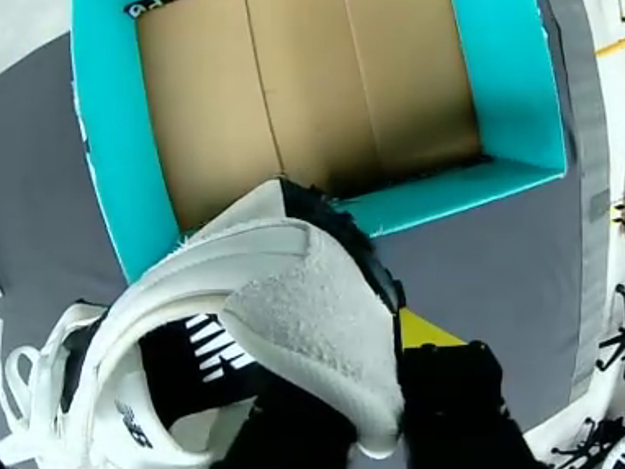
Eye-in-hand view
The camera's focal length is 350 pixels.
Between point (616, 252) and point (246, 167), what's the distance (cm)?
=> 212.8
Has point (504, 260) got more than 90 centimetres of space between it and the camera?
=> No
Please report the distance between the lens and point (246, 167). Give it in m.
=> 0.380
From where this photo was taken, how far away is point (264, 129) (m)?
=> 0.370
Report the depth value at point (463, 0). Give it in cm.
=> 31.2
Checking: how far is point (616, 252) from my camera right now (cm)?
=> 144.3
